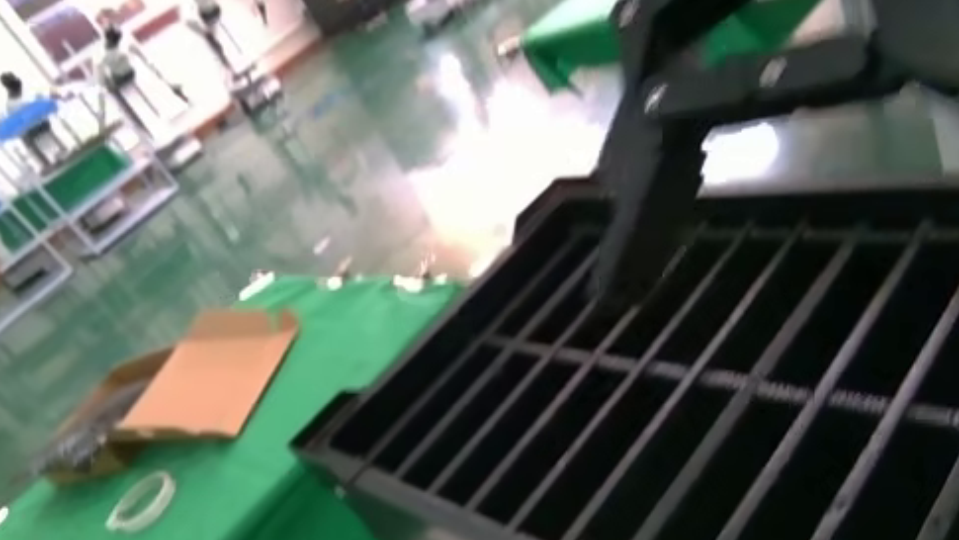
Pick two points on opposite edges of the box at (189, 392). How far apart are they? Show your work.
Real span ≈ 42.7 cm
Edge pixels: (53, 478), (297, 325)
Span in the image = √((297 - 53)² + (478 - 325)²) = 288 px
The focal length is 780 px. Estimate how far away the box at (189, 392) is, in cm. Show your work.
Distance = focal length · real span / span in the image = 780 · 42.7 / 288 = 115.6 cm
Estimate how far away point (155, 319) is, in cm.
433.8
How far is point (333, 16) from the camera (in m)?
7.45
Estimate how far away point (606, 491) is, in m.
0.42
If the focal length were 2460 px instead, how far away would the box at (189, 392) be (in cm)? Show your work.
Distance = focal length · real span / span in the image = 2460 · 42.7 / 288 = 364.7 cm
